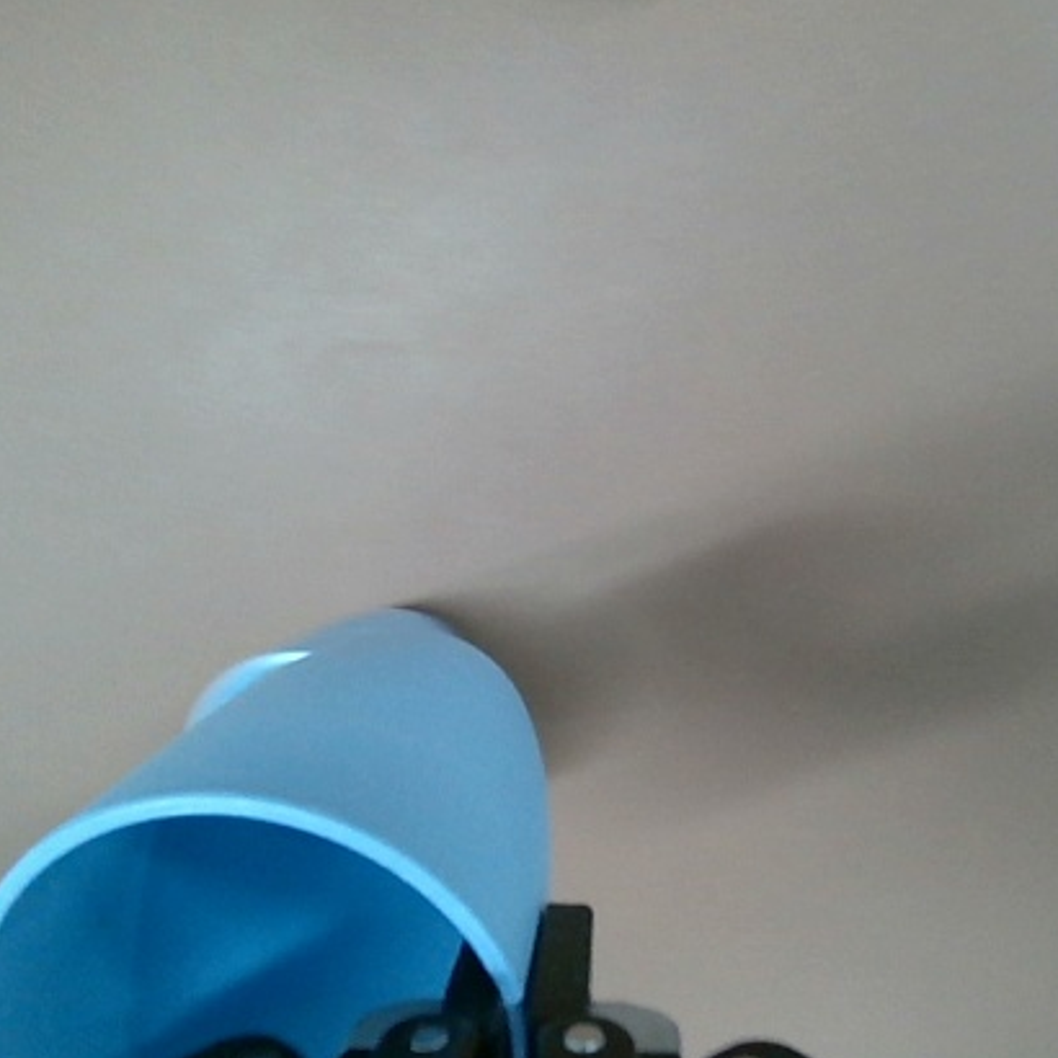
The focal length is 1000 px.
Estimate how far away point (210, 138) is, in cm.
36.9
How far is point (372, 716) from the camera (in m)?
0.153
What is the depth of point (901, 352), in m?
0.366
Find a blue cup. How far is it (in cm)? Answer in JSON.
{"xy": [282, 881], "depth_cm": 19.2}
